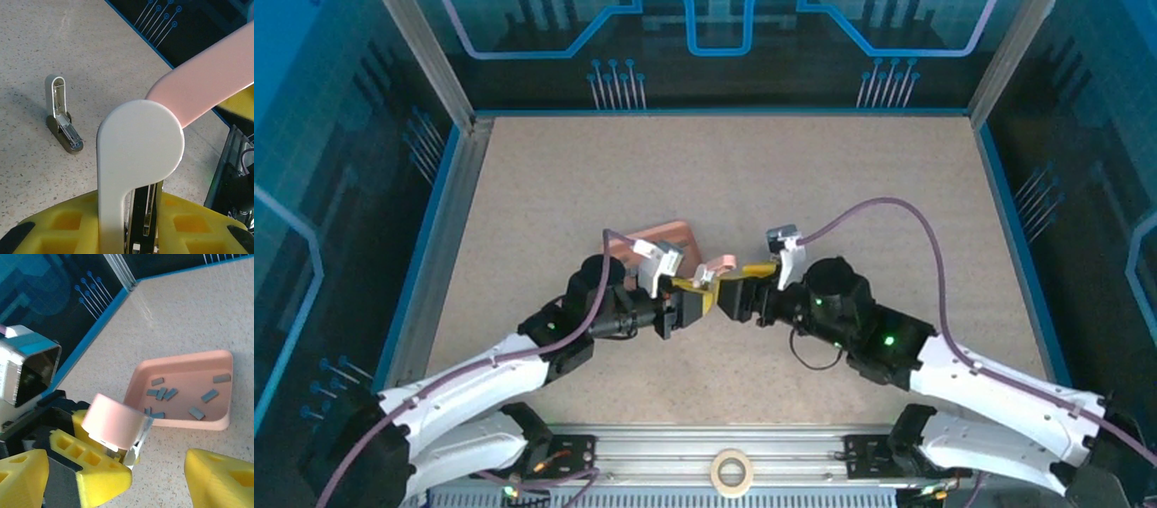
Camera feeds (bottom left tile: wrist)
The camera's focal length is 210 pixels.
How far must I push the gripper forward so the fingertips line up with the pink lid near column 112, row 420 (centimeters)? About 2.8 cm
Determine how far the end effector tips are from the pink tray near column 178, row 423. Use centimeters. About 24.8 cm
